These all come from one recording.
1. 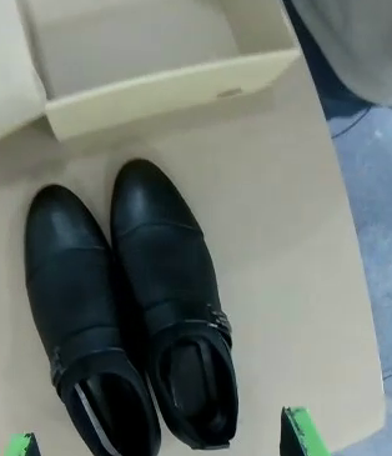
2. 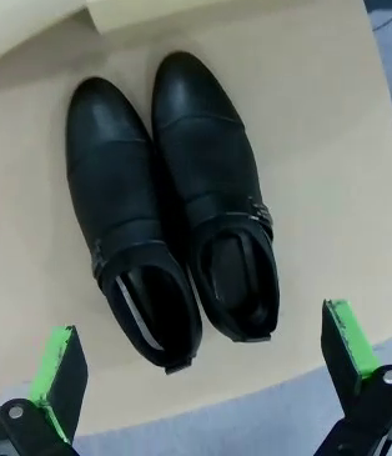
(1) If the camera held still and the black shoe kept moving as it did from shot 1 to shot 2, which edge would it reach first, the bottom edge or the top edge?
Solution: The top edge
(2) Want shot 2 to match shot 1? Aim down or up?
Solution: Up
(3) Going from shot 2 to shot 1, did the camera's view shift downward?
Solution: No
